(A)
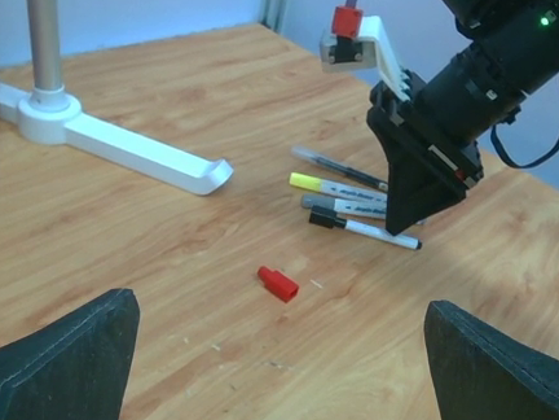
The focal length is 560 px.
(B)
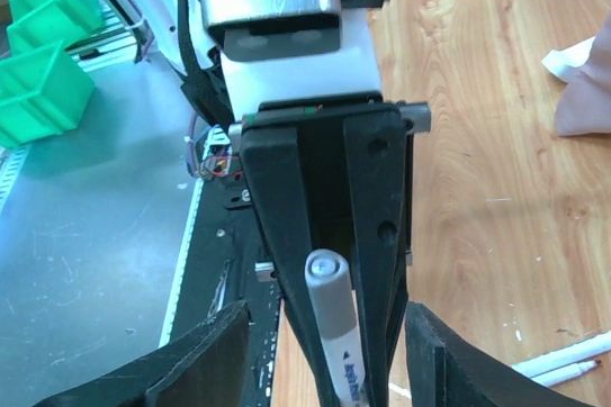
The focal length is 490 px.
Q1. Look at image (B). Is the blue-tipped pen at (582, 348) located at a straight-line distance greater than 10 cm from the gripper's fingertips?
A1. Yes.

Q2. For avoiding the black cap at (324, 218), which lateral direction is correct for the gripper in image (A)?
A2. Left.

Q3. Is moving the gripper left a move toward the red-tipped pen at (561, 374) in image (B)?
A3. No.

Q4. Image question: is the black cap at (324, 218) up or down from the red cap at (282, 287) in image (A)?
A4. Up.

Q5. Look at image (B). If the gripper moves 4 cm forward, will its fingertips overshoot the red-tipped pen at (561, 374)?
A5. No.

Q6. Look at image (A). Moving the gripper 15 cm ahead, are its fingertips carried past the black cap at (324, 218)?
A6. No.

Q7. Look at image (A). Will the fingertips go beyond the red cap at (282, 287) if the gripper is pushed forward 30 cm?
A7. Yes.

